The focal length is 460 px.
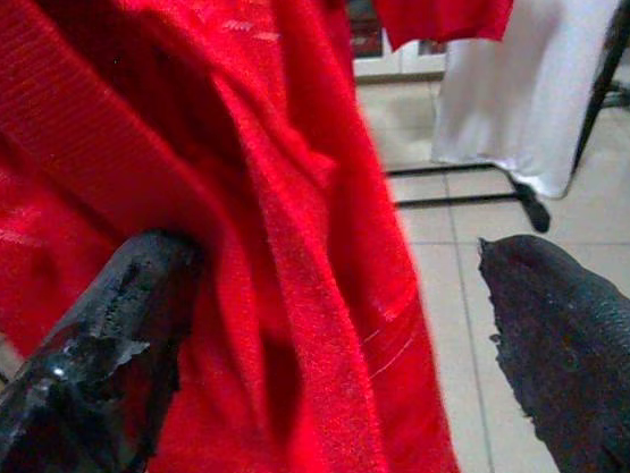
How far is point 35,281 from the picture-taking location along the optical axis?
8.7cm

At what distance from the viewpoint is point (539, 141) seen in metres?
0.95

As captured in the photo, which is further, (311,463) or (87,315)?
(311,463)

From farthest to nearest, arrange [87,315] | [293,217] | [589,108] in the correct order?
1. [589,108]
2. [293,217]
3. [87,315]

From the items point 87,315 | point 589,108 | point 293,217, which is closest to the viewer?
point 87,315

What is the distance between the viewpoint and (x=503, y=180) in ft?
3.40

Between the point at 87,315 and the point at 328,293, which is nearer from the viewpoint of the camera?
the point at 87,315

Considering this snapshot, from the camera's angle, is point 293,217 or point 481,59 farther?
point 481,59

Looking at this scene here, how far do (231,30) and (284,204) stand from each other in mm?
35

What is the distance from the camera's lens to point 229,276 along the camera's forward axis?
94 millimetres

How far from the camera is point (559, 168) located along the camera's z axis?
3.141 feet

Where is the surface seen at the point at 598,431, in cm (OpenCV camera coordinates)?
(4.0, 2.7, 6.5)

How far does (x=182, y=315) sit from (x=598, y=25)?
989 millimetres

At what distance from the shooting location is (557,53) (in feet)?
2.84

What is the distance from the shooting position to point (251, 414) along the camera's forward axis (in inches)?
4.30

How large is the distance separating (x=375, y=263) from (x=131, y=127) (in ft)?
0.22

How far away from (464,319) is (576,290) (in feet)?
2.84

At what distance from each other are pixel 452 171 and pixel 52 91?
3.536ft

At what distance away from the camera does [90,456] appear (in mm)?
61

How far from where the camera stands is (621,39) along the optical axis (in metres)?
0.86

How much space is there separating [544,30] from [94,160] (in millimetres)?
992

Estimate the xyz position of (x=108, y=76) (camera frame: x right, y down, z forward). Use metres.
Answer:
(-0.036, -0.028, 0.078)

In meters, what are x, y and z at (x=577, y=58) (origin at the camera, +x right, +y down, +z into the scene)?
(0.498, -0.338, 0.850)
